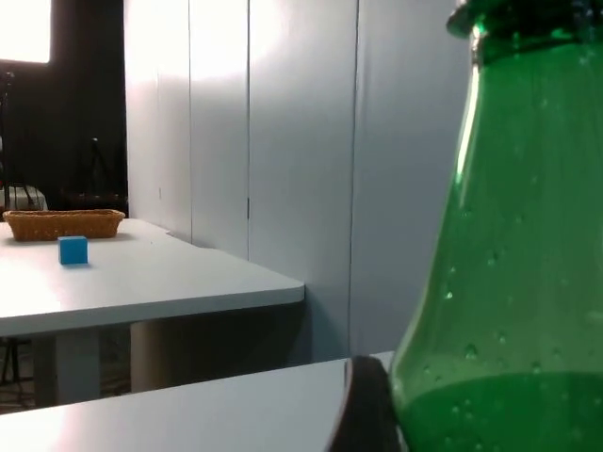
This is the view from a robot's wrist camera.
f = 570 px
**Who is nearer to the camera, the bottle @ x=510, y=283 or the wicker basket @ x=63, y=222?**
The bottle

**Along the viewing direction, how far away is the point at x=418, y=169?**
26.2in

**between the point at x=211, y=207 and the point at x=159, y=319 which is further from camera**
The point at x=211, y=207

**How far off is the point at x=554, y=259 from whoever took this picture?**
3.5in

